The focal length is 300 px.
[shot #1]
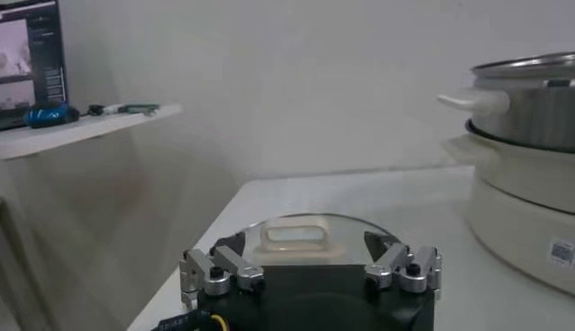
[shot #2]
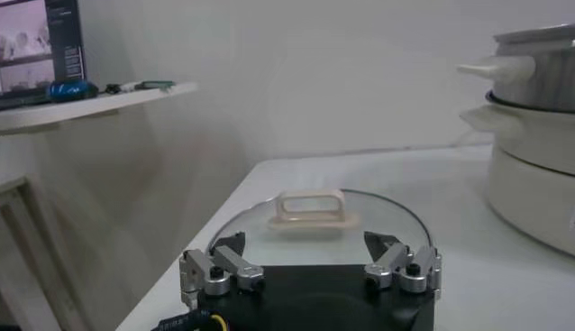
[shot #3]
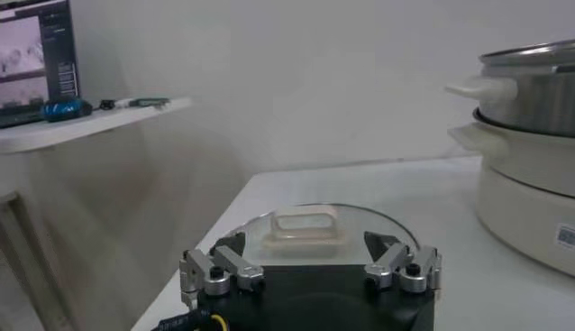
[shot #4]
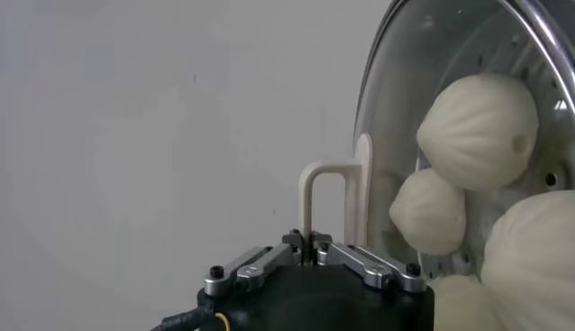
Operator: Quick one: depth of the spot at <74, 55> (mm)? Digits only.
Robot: 499
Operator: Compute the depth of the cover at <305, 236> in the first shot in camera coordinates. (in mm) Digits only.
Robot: 415
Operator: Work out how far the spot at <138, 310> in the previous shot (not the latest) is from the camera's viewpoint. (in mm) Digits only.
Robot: 975
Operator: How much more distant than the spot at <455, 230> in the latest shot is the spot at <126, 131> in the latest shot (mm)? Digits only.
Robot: 273
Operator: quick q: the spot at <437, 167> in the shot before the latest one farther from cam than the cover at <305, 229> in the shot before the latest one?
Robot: yep
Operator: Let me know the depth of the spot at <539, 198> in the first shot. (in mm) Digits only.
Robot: 281
